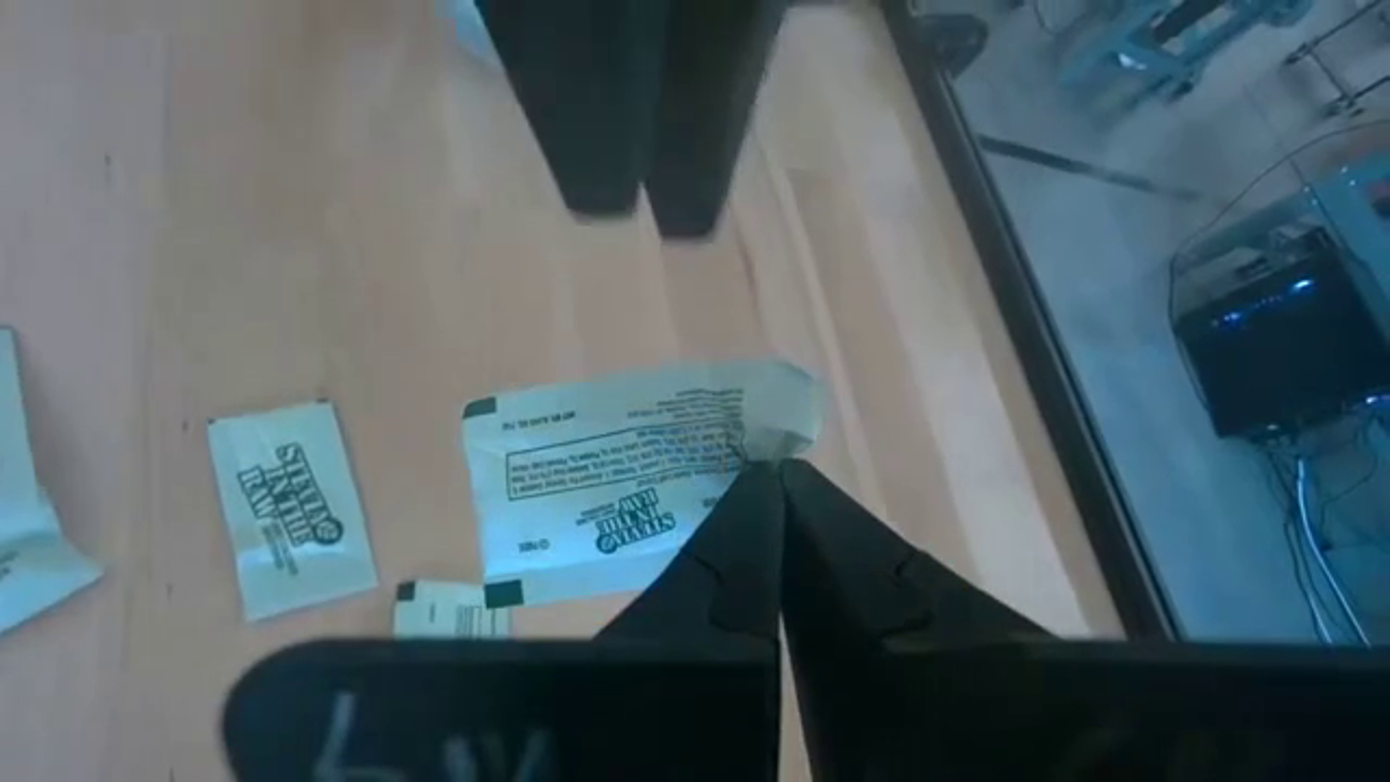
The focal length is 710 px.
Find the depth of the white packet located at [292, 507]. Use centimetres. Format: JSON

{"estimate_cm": 21.1}

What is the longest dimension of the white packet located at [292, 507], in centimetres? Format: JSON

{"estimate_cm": 6.0}

